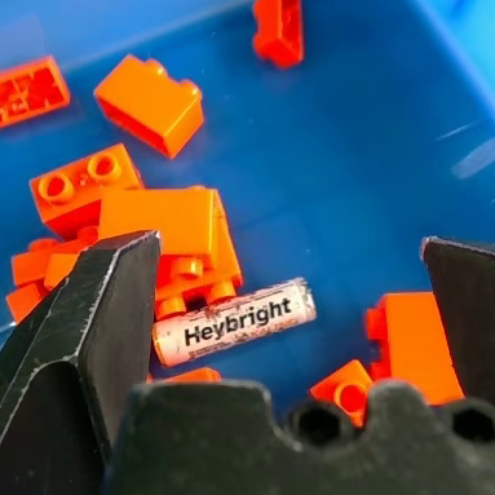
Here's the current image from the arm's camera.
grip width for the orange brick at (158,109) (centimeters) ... 2.2
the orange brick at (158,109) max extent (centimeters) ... 3.4
